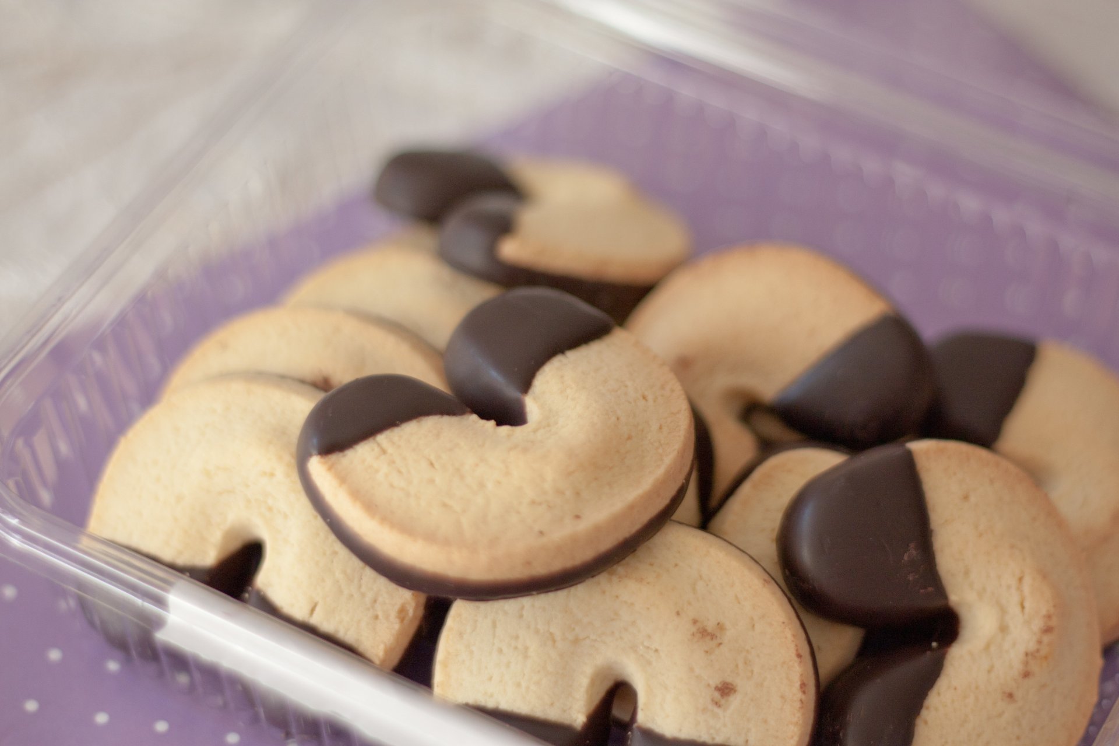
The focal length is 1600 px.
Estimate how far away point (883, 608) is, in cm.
26.5
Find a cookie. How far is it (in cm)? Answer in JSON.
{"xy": [503, 452], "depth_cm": 25.8}
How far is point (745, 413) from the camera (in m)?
0.32
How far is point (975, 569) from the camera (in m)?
0.27
